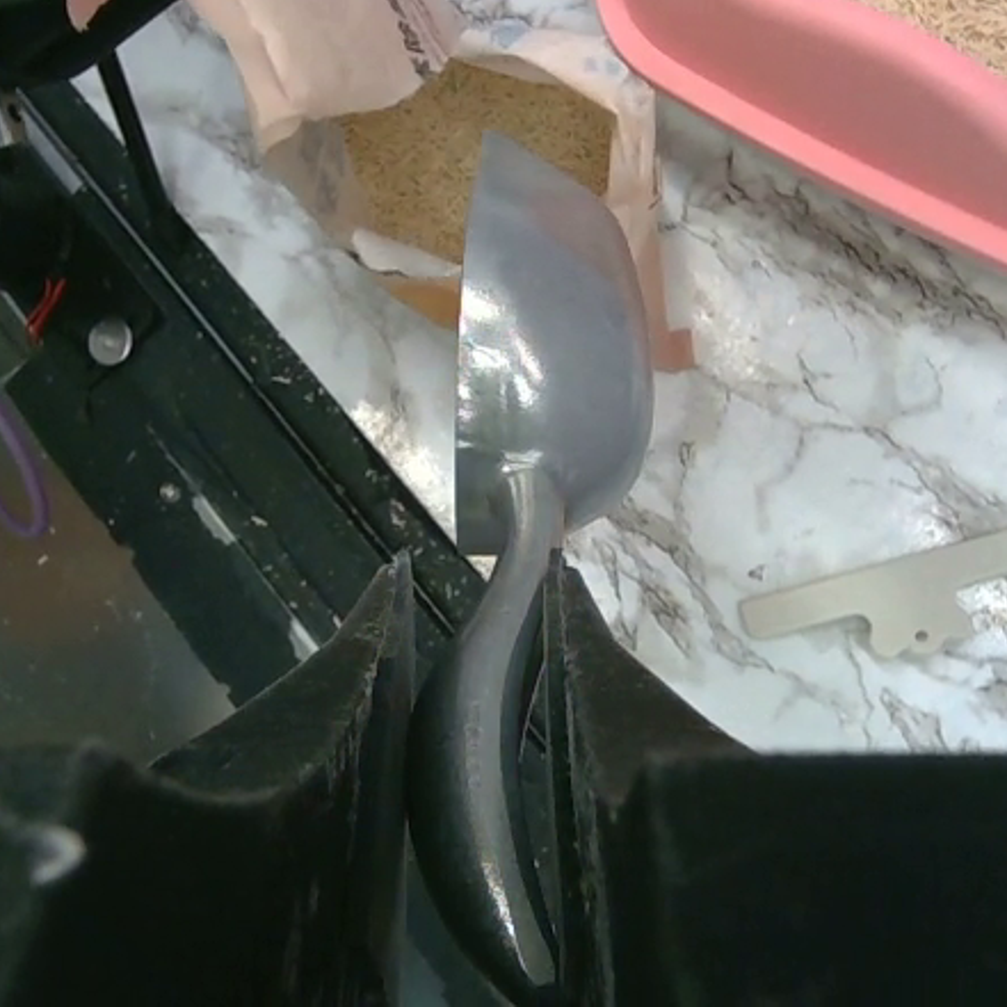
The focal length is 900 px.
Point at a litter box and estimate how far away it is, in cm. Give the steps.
Pixel: (880, 110)
Edge pixels: (888, 213), (965, 52)
Span in pixels = √((965 - 888)² + (213 - 52)²) = 178 px
True span ≈ 6.9 cm
Distance = focal length × true span / span in pixels = 900 × 6.9 / 178 = 34.9 cm
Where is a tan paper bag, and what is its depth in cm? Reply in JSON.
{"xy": [332, 26], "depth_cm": 25.5}
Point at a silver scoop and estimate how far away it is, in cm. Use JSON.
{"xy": [556, 389], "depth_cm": 17.1}
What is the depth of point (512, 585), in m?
0.140
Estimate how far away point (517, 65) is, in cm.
30.6
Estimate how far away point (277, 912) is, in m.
0.061
